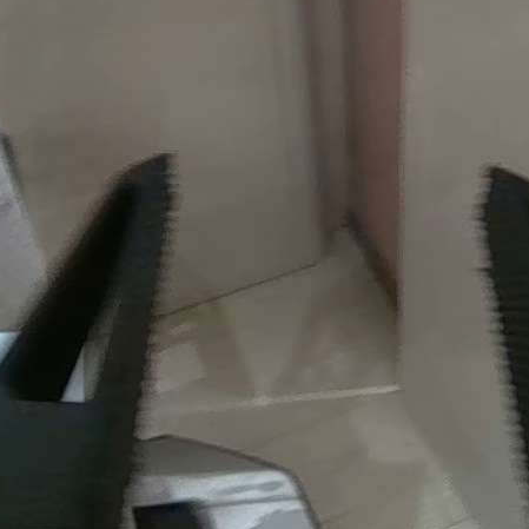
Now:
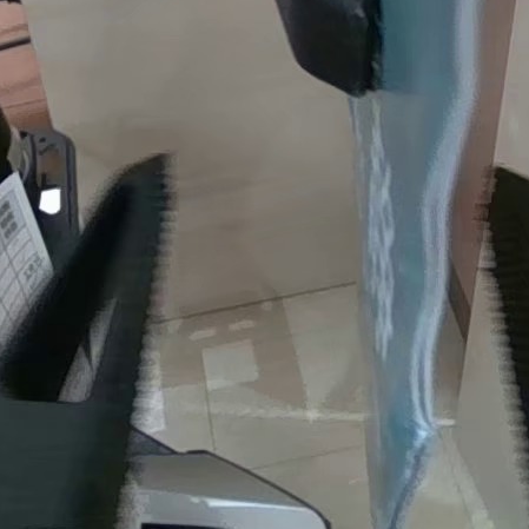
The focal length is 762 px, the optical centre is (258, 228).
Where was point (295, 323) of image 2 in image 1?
[233, 320]
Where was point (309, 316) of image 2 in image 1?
[246, 311]
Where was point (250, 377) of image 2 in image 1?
[197, 376]
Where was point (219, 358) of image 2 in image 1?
[165, 364]
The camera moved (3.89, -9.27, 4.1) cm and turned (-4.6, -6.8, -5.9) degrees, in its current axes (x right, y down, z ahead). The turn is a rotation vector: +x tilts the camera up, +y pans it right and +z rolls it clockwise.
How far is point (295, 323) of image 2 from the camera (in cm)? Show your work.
Match in image 1: (233, 320)
Lens distortion: small
Without the rotation = (233, 320) rotated by (4.6, 6.8, 5.9) degrees = (317, 260)
Parallax in y = 260 - 323 = -63 px
Pixels from centre = 260 - 228 = 32 px
Depth = (focal length * move down - pixels from centre * move ahead) / parallax = (762 * (-9.27) - 32 * 4.1) / (-63) = (-7063.74 - 131.2) / (-63) = -7194.94 / (-63) = 114.2 cm
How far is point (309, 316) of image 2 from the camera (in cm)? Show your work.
Match in image 1: (246, 311)
Lens distortion: small
Without the rotation = (246, 311) rotated by (4.6, 6.8, 5.9) degrees = (331, 253)
Parallax in y = 253 - 316 = -63 px
Pixels from centre = 253 - 228 = 25 px
Depth = (focal length * move down - pixels from centre * move ahead) / parallax = (762 * (-9.27) - 25 * 4.1) / (-63) = (-7063.74 - 102.5) / (-63) = -7166.24 / (-63) = 113.7 cm
